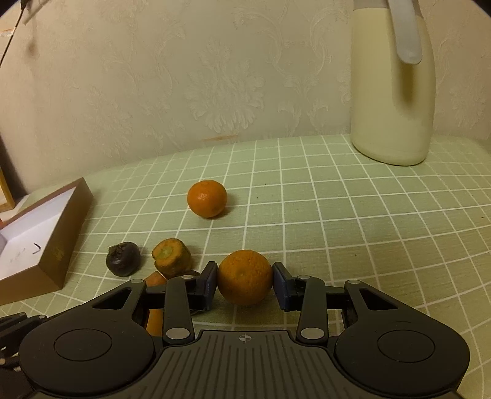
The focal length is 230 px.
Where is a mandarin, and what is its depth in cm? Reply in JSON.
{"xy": [245, 281], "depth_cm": 12.0}
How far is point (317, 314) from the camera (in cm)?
6.8
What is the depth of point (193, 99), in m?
0.371
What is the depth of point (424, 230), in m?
0.178
